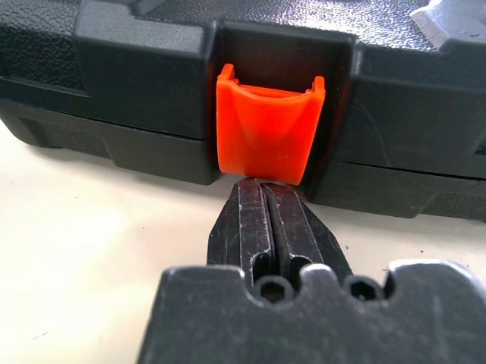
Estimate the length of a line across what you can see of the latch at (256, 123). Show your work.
Actual size ≈ 2.8 cm
Opposite edges: (216, 118), (316, 131)
Size in pixels = √((316 - 216)² + (131 - 118)²) = 101 px
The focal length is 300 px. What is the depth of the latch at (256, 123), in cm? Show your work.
Depth = focal length × actual size / size in pixels = 300 × 2.8 / 101 = 8.3 cm
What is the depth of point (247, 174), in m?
0.096
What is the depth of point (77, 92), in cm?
9.1
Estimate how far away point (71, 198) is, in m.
0.113
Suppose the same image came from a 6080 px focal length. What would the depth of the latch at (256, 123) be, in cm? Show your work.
Depth = focal length × actual size / size in pixels = 6080 × 2.8 / 101 = 168.6 cm
